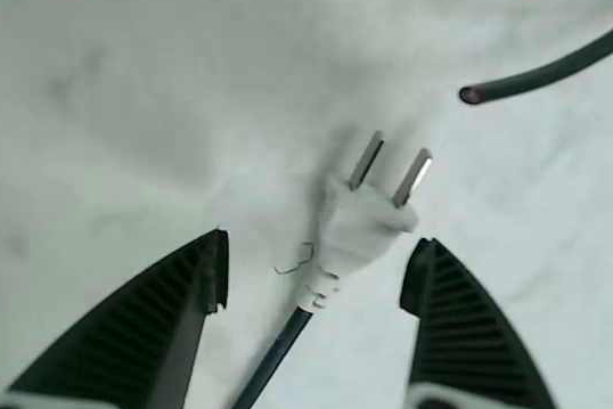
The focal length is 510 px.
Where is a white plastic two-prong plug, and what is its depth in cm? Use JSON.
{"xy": [360, 219], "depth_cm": 13.1}
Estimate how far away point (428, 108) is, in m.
0.129
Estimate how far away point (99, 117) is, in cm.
13.0
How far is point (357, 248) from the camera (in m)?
0.134
